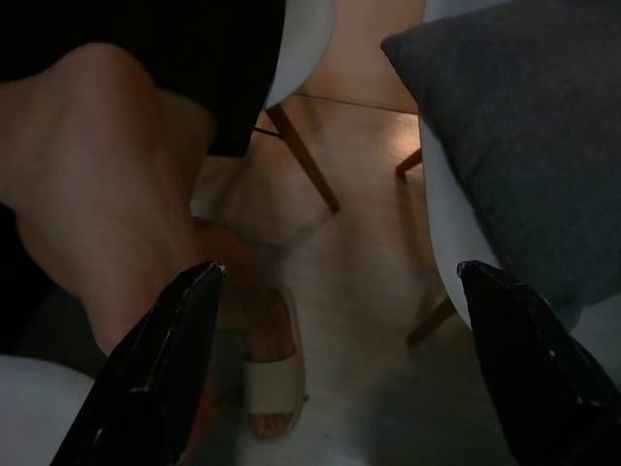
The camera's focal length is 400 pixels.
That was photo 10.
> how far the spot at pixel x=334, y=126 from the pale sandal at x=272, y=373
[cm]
55.2
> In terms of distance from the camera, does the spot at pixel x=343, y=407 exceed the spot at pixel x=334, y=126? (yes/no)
no
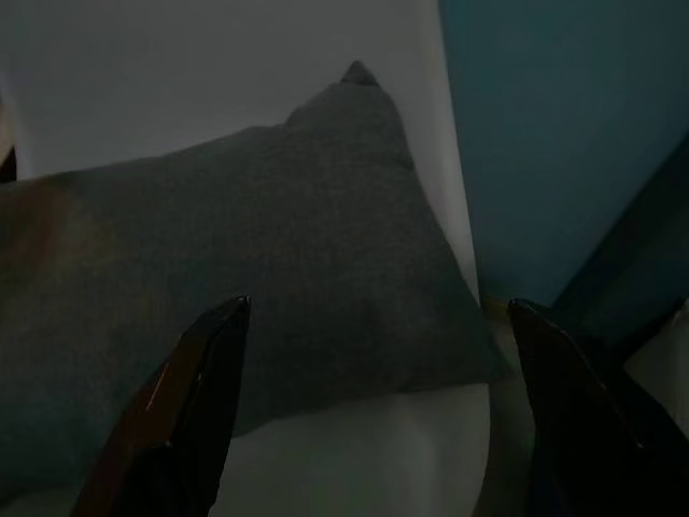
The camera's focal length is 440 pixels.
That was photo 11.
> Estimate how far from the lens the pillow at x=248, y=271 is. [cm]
27.1
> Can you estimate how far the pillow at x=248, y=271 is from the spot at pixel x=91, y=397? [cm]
11.7
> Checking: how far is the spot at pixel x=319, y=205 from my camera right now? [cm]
28.9
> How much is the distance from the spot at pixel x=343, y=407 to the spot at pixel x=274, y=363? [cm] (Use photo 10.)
14.6
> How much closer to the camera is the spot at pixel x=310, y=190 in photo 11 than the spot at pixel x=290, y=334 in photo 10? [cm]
44.6
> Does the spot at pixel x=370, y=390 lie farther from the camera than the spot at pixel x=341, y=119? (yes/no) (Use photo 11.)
no
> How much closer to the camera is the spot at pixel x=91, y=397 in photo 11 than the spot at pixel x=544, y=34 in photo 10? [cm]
5.6
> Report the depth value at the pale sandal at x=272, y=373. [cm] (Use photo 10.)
69.9
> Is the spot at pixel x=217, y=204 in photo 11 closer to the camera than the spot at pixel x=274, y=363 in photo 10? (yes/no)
yes
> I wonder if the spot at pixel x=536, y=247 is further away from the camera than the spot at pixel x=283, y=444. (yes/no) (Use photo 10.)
no
